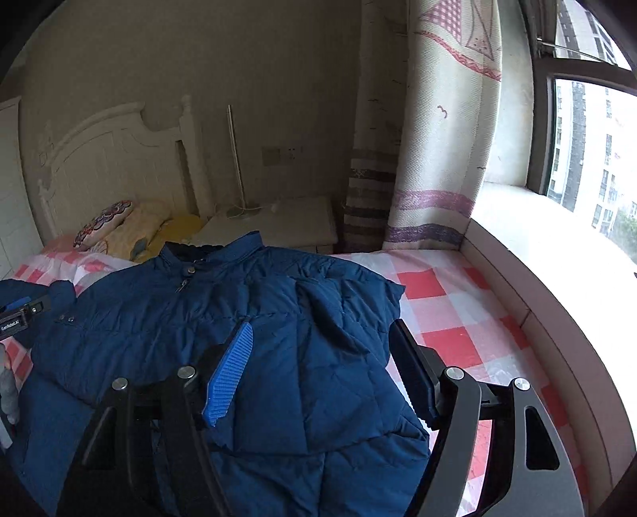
The spot at pixel (452,287) — depth? -> 299 millimetres or so.
Determine whether the spot at pixel (257,221) is positioned farther from the camera than the spot at pixel (512,273). -> yes
which is deeper the spot at pixel (465,141) or the spot at pixel (380,178) -> The farther one is the spot at pixel (380,178).
Let me know the depth of the spot at pixel (427,325). -> It's roughly 251 millimetres from the lens.
Tell me how far into the scene the spot at pixel (153,279) sits, measured from the camera. -> Its depth is about 321 millimetres.
What's the spatial distance between the spot at pixel (380,178) and the spot at pixel (512,273)? -> It comes to 534 millimetres.
